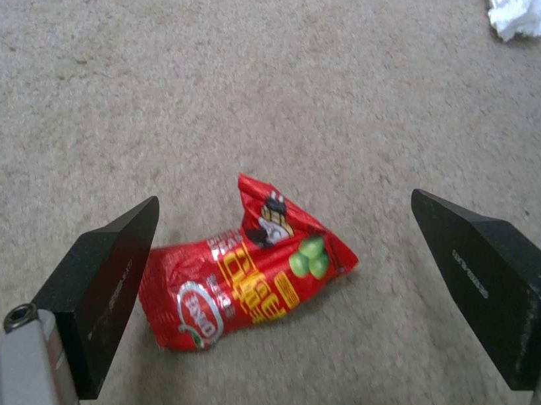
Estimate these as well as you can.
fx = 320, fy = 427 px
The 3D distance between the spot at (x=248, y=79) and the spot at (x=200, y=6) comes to 5.9 cm.
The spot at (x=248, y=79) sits 18.0 cm from the camera.
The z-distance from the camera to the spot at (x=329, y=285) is 13.2 cm.
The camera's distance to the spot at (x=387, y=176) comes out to 15.9 cm.
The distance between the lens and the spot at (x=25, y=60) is 16.9 cm.
